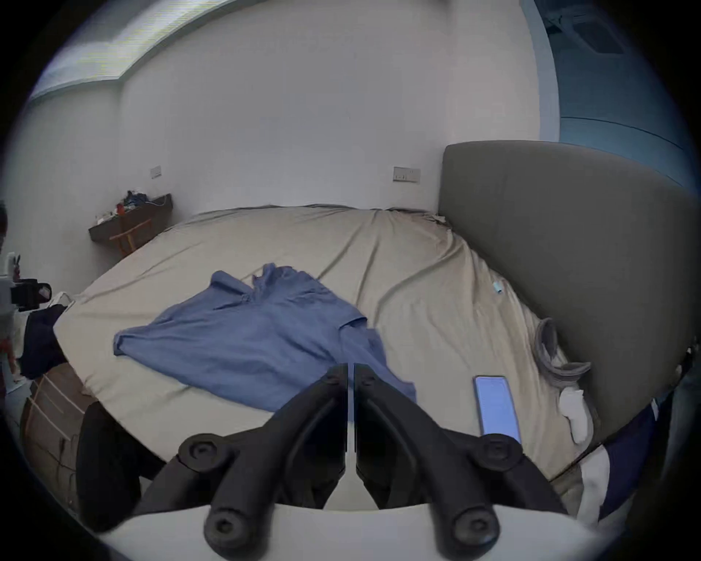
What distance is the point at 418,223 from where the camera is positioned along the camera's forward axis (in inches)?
43.94

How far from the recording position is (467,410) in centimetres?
27.6

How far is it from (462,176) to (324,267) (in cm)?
87.9

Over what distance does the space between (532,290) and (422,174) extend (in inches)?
42.49

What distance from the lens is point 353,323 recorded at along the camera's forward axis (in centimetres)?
44.4

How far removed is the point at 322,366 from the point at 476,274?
0.61 metres

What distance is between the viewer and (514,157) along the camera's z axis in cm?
47.9

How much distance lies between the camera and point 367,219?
1140 mm

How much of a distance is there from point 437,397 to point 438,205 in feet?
4.31

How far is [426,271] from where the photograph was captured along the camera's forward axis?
65.4 centimetres

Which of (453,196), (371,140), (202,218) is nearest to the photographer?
(453,196)

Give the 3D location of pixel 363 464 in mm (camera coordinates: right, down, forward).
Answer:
(7, 89, 75)

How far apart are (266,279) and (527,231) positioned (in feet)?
2.67

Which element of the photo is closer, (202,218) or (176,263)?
(176,263)

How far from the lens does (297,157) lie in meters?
1.22

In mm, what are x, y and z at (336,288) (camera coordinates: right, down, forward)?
(-37, 20, 573)

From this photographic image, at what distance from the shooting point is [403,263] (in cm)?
69.9

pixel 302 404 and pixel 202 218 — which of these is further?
pixel 202 218

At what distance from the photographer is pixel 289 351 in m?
0.37

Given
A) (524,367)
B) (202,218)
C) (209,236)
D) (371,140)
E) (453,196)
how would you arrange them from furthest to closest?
(202,218)
(371,140)
(453,196)
(209,236)
(524,367)

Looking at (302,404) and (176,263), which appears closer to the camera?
(302,404)

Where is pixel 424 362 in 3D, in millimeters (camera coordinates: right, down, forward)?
(145, 160, 370)

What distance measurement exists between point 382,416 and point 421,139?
1.50m
